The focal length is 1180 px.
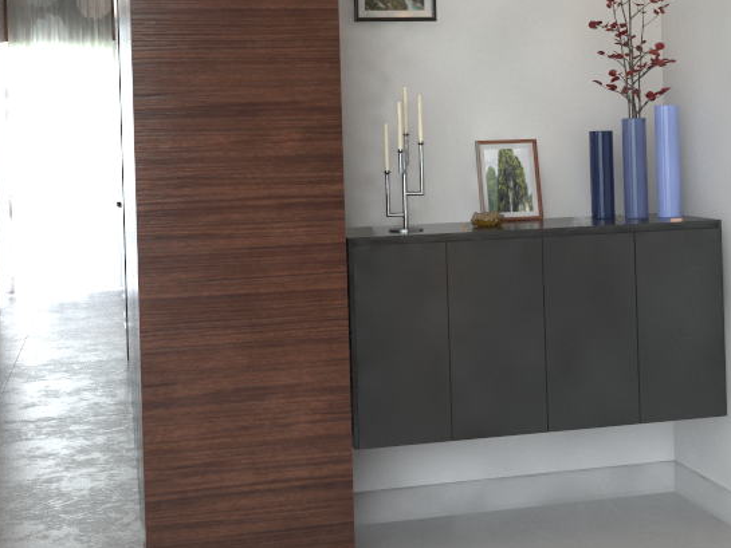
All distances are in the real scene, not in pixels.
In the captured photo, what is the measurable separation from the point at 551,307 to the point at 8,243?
7.01m

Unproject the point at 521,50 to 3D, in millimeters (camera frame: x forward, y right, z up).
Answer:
(3724, 497, 713)

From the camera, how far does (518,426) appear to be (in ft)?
11.2

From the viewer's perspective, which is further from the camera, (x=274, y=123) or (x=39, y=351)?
(x=39, y=351)

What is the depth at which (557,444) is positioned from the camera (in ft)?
12.7

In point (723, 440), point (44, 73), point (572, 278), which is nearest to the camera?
point (572, 278)

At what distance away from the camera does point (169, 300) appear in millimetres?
3140

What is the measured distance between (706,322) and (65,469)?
2.41 m

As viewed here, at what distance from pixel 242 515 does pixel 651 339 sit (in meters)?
1.26

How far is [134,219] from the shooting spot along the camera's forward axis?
3.29 meters

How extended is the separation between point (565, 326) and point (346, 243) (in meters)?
0.68

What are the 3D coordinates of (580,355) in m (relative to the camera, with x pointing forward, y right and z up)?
(3.44, 0.62, -0.23)

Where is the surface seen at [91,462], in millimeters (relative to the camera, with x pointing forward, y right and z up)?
(4596, -1029, -704)

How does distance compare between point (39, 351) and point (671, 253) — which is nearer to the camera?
point (671, 253)

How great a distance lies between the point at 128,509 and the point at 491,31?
6.41 feet

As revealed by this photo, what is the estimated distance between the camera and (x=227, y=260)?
10.4 feet

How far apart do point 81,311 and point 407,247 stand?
590 centimetres

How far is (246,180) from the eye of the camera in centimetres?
315

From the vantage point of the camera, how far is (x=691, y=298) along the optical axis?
350 centimetres

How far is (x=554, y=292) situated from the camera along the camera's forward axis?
3.40 meters

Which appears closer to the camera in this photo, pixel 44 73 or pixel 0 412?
pixel 0 412

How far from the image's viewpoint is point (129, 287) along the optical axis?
193 inches

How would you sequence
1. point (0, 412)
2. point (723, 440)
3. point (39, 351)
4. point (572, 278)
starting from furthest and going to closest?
point (39, 351) > point (0, 412) > point (723, 440) > point (572, 278)
